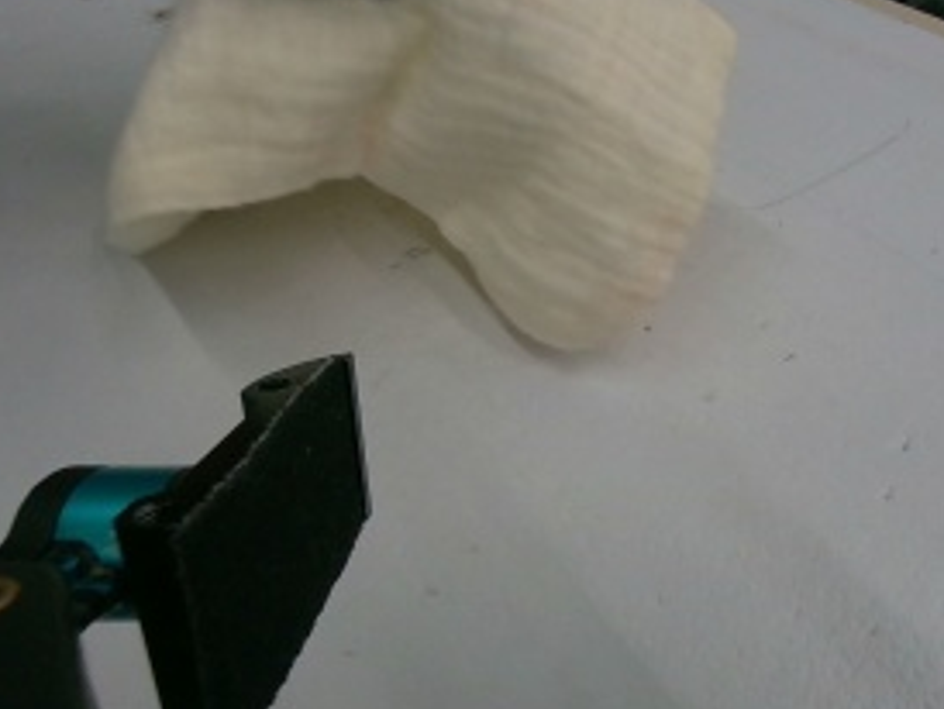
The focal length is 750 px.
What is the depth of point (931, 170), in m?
0.316
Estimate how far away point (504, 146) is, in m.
0.207
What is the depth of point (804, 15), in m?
0.428
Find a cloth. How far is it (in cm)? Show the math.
Location: (546, 104)
Opposite edges: (160, 50), (710, 176)
Span in pixels = sqrt((710 - 160)^2 + (176 - 50)^2) = 564 px
True span: about 15.0 cm
Distance from the camera = focal length * true span / span in pixels = 750 * 15.0 / 564 = 19.9 cm
